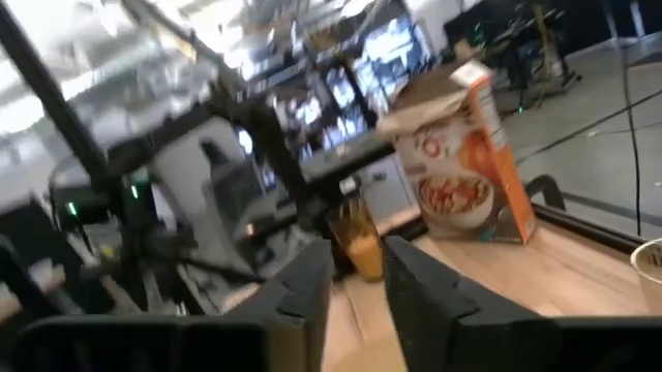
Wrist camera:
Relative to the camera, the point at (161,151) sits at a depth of 0.6 m.
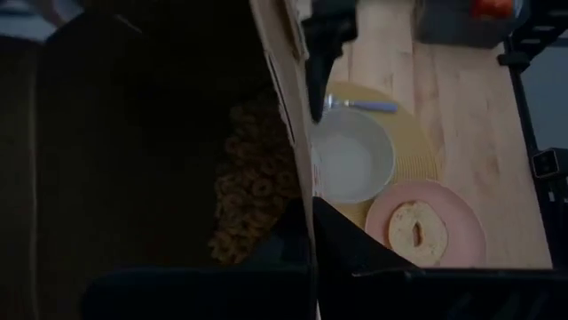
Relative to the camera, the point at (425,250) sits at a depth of 0.4 m.
